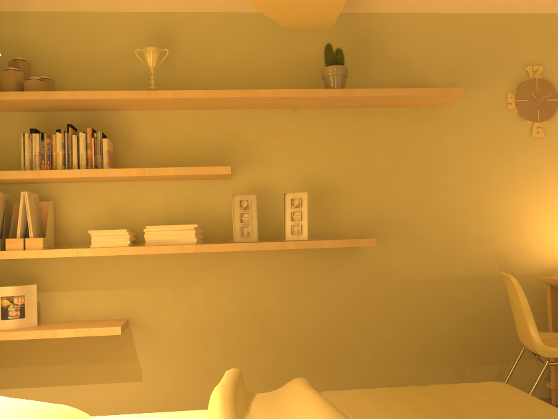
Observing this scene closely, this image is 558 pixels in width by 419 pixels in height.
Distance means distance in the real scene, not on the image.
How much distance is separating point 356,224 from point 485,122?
99 cm

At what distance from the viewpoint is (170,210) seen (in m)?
3.30

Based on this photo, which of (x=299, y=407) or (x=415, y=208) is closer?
(x=299, y=407)

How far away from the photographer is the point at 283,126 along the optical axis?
341 centimetres

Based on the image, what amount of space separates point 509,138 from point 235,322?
1.95 m

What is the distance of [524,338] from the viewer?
290 cm

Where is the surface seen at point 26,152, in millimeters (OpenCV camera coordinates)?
(-1298, -291, 2990)

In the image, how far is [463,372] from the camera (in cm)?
348

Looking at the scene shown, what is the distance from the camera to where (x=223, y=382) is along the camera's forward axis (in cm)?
201

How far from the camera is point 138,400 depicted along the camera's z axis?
3233 mm

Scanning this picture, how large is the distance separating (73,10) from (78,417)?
2.35m

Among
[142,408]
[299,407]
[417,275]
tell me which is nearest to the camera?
[299,407]

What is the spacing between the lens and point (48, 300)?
320cm

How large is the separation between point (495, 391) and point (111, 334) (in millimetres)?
1800

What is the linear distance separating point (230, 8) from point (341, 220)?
54.2 inches

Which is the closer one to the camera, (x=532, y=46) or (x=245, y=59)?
(x=245, y=59)

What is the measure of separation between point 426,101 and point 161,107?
1.49m

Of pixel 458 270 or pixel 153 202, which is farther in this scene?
pixel 458 270

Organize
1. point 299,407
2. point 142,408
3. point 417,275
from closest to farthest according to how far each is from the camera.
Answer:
point 299,407 → point 142,408 → point 417,275

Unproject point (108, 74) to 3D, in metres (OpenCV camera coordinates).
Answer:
(-0.96, -0.76, 3.29)

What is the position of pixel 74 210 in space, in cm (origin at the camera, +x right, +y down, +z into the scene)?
(-113, 0, 323)

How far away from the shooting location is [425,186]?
11.5 feet

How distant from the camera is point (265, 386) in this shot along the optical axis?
3329 mm
